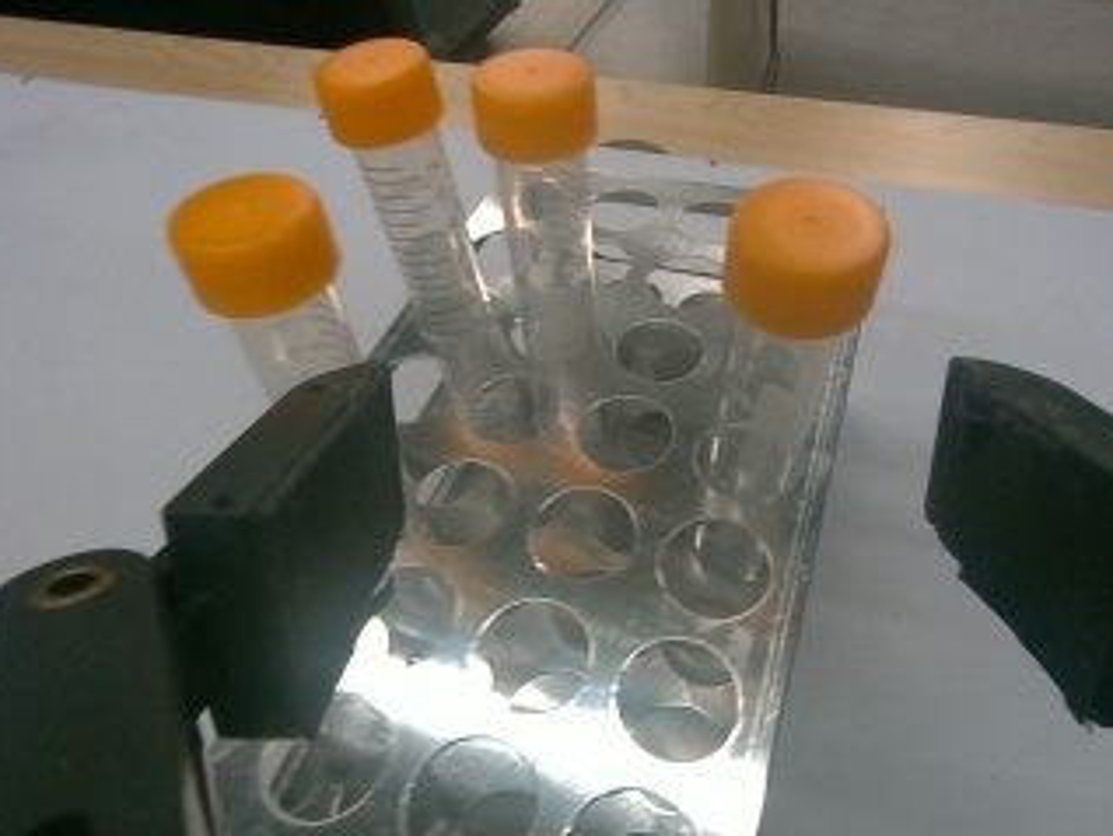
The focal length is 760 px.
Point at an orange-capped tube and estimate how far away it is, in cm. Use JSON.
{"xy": [810, 232], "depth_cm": 9.8}
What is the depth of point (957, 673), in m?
0.189
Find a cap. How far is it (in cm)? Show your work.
Pixel: (250, 229)
Edge pixels: (183, 268), (322, 222)
Span in pixels = √((322 - 183)² + (268 - 222)²) = 146 px
Physical span ≈ 1.9 cm
Depth = focal length × physical span / span in pixels = 760 × 1.9 / 146 = 9.9 cm
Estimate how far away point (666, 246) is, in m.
0.185
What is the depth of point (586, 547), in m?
0.133
